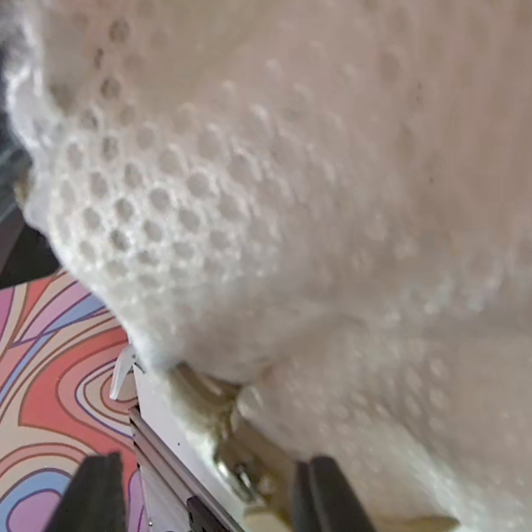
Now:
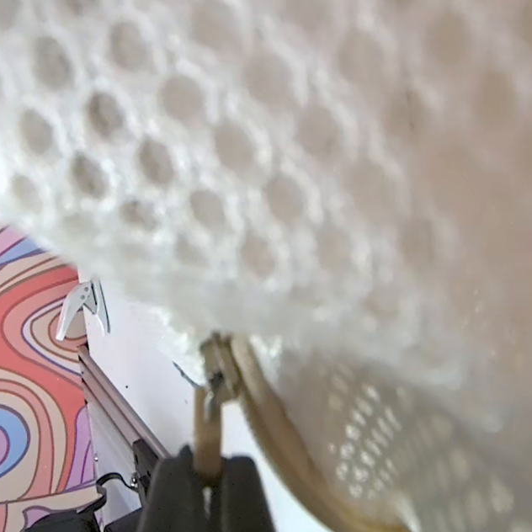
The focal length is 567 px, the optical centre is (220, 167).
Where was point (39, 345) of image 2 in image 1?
[92, 408]
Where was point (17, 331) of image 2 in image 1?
[71, 394]
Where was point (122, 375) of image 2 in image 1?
[173, 432]
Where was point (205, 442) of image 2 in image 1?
moved
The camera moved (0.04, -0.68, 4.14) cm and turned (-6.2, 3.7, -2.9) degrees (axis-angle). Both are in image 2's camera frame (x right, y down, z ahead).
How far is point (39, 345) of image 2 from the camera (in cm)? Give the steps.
Match in image 1: (92, 408)
Lens distortion: small, but non-square pixels can throw off triangulation
Estimated depth ≈ 72.9 cm
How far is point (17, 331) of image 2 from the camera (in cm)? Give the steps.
Match in image 1: (71, 394)
Lens distortion: small, but non-square pixels can throw off triangulation
Estimated depth ≈ 71.4 cm
